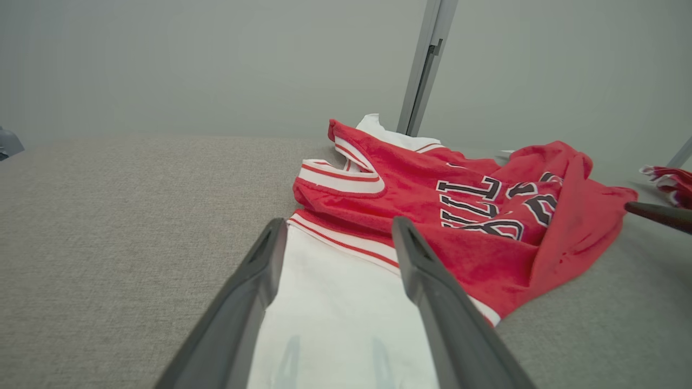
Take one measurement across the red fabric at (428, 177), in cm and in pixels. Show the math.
Actual span: about 29.6 cm
Opposite edges: (329, 127), (594, 261)
Span in pixels = sqrt((594 - 329)^2 + (261 - 127)^2) = 297 px
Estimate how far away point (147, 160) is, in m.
0.29
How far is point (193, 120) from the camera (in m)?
0.62
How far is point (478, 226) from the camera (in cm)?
22.5
